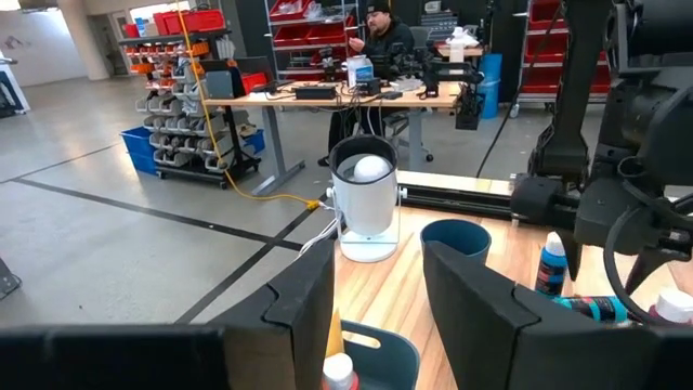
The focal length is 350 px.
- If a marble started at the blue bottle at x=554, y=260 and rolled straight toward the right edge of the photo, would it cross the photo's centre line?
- No
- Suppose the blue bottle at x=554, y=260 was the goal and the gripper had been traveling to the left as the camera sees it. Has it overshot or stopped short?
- Overshot
